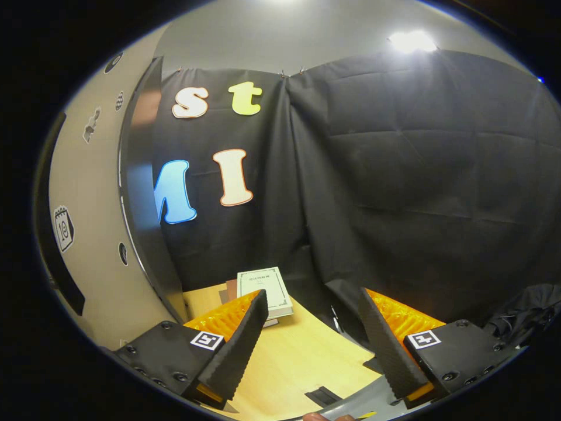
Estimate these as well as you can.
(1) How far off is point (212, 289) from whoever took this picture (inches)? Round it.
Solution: Roughly 30 in from the viewpoint.
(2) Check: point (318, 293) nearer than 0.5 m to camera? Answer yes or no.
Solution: no
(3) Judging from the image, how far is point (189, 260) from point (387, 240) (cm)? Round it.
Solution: roughly 90 cm
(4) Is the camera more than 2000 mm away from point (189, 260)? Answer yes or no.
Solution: no
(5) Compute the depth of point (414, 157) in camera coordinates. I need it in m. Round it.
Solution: Looks like 0.52 m.
